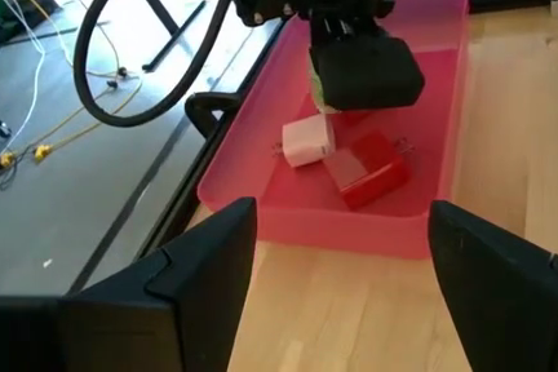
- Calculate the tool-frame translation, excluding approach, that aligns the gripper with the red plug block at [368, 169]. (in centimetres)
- The gripper should go 4.1 cm to the right and 7.6 cm down.
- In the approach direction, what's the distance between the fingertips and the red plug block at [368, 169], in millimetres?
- About 205 mm along the axis.
